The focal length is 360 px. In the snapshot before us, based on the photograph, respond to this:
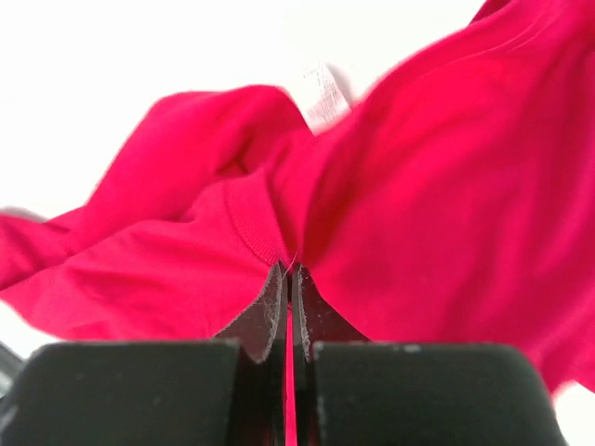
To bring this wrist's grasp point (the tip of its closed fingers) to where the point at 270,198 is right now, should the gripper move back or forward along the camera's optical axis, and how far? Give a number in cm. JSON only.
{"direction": "forward", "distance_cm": 4.3}

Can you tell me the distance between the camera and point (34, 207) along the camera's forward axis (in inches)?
10.99

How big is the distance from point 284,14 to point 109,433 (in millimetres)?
220

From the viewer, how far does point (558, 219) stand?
0.17m

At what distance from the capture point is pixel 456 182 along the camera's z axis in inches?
7.10

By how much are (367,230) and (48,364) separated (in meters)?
0.17

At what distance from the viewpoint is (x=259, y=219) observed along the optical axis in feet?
0.63

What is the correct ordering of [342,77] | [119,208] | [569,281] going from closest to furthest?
[569,281], [342,77], [119,208]

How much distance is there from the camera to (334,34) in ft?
0.65

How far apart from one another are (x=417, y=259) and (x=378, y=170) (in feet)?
0.17

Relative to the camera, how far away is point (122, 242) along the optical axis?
0.22 m

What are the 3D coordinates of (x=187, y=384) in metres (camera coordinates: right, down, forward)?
(-0.009, 0.014, 0.032)

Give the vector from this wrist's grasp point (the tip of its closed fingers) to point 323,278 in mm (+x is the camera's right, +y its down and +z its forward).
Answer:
(17, 9, 47)

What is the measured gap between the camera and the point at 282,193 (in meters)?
0.20

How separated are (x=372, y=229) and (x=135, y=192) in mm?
152

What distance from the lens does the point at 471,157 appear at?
0.18m

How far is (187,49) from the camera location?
0.730 feet

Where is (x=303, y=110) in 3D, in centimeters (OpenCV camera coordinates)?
(0.4, -6.2, 19.8)

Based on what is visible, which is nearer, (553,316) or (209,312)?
(553,316)

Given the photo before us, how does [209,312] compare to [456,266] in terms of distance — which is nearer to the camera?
[456,266]

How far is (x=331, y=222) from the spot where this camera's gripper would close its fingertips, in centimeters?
5.4

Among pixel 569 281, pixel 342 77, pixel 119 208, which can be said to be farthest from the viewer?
pixel 119 208

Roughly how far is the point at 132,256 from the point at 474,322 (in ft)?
0.63

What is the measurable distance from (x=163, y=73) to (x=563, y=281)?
0.25m

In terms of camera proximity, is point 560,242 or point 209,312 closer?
point 560,242

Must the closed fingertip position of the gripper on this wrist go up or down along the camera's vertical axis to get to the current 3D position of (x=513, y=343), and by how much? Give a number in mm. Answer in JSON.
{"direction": "down", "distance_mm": 37}

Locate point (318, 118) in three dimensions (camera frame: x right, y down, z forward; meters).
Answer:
(0.012, -0.057, 0.198)
